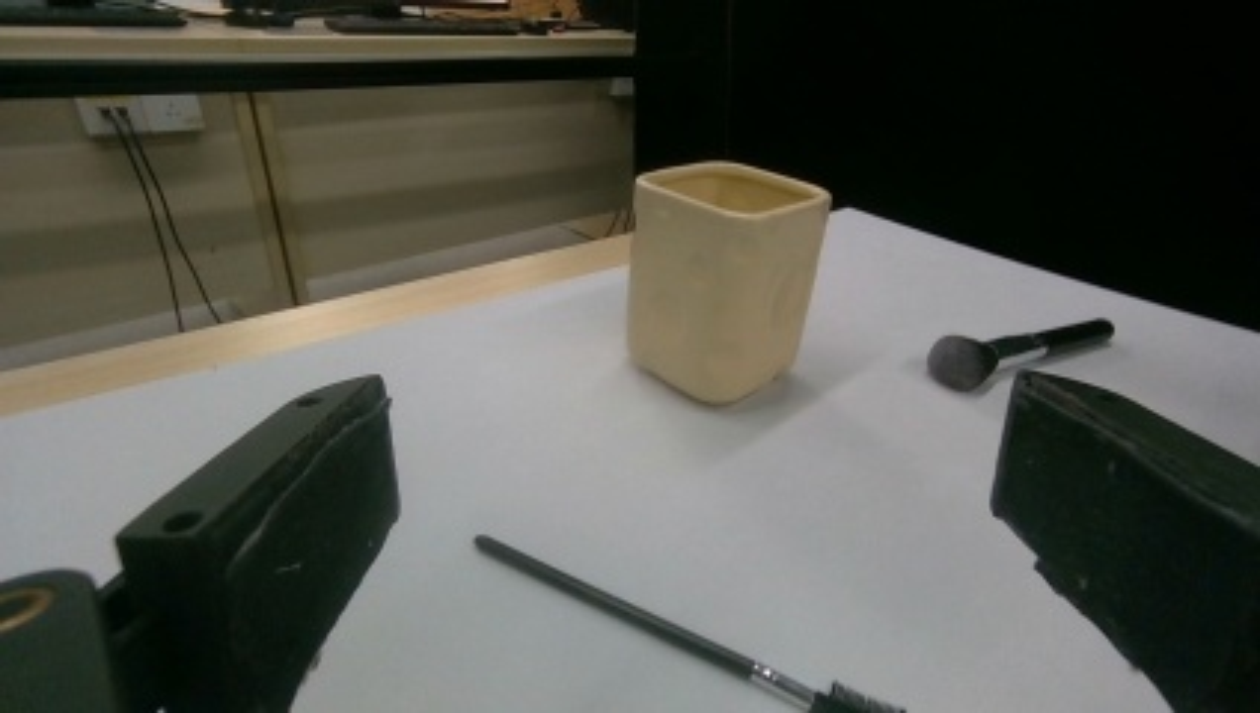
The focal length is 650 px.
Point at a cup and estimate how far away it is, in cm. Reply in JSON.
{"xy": [729, 215], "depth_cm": 29.0}
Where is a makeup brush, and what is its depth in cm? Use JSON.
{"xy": [964, 360], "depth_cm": 37.4}
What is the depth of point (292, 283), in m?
1.421
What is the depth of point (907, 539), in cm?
27.1
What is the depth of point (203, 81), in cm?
85.7
